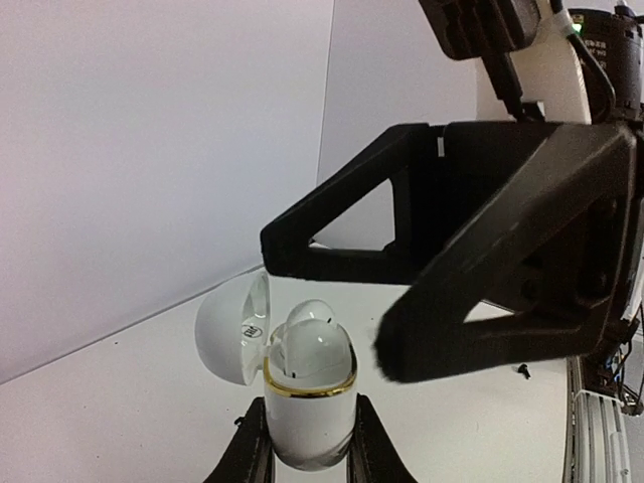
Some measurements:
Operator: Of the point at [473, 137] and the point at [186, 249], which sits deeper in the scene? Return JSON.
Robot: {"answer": "point at [186, 249]"}
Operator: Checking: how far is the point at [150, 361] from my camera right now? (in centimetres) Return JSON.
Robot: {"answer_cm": 46.9}
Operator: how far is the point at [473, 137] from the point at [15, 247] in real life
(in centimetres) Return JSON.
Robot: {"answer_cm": 53.6}
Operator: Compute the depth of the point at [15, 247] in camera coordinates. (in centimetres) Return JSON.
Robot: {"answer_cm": 35.5}
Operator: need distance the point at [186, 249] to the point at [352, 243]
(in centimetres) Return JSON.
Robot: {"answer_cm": 47.2}
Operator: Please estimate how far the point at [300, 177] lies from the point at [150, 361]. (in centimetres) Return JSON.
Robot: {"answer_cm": 59.0}
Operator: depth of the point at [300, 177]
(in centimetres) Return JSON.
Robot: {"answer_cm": 89.1}
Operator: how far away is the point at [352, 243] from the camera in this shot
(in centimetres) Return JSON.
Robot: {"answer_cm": 94.7}
